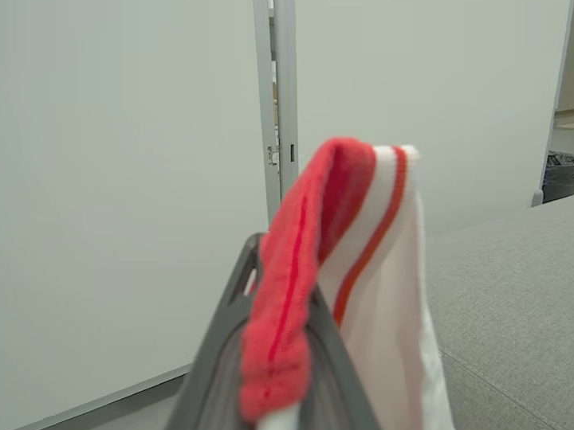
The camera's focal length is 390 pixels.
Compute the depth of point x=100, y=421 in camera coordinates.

Approximately 73.5 cm.

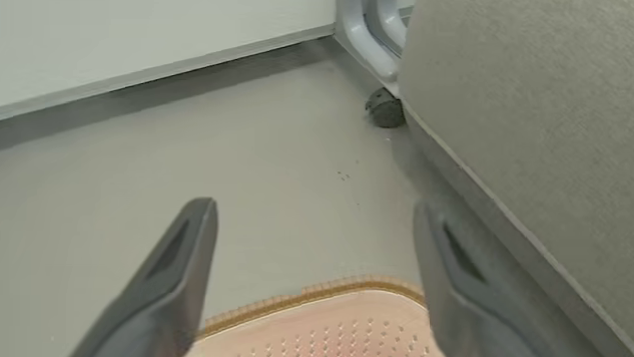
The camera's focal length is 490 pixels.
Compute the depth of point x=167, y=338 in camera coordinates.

Approximately 7.9 cm.

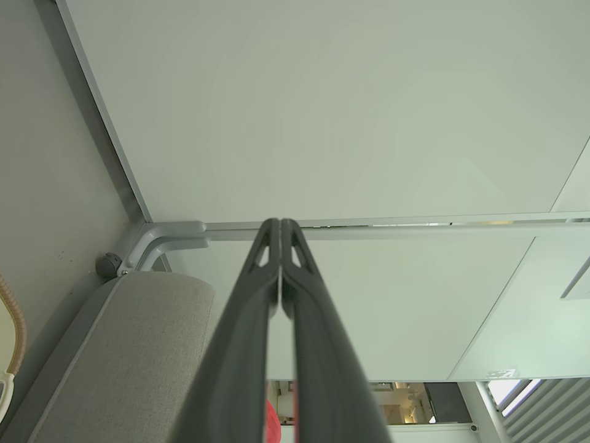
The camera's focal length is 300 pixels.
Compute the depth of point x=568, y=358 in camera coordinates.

Approximately 144.1 cm.

